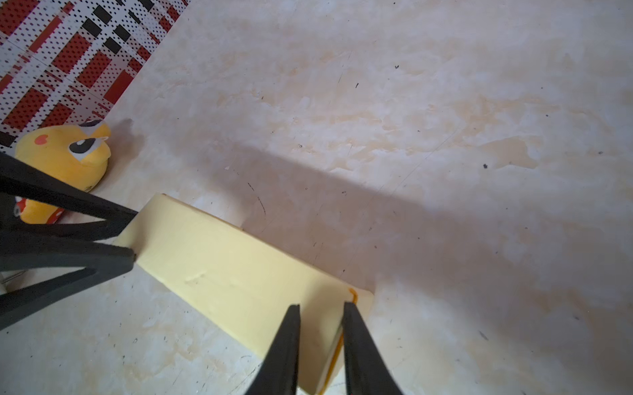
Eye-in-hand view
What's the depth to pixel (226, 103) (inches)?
13.0 inches
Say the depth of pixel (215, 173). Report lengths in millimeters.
290 millimeters
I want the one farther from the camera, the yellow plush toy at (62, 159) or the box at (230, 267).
The yellow plush toy
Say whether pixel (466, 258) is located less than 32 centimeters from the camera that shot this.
Yep
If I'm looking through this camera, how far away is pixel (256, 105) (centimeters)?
30.9 centimeters
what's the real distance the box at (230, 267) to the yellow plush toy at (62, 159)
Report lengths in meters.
0.339 meters
